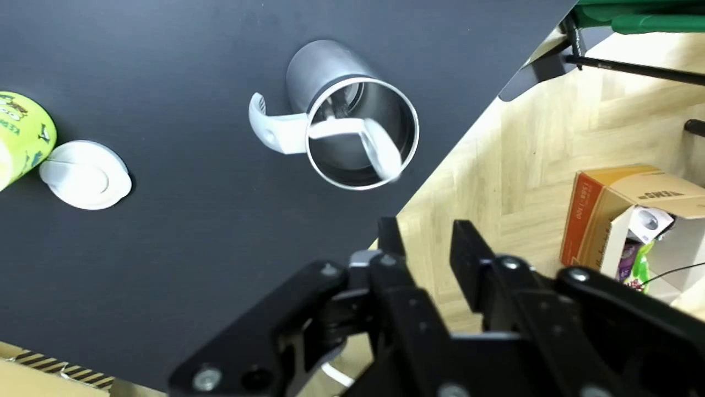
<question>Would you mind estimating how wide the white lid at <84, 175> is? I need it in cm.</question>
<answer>8.7 centimetres.</answer>
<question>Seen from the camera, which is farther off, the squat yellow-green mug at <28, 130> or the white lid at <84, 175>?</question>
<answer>The white lid.</answer>
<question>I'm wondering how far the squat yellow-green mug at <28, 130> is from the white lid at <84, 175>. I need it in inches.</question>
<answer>3.1 inches.</answer>
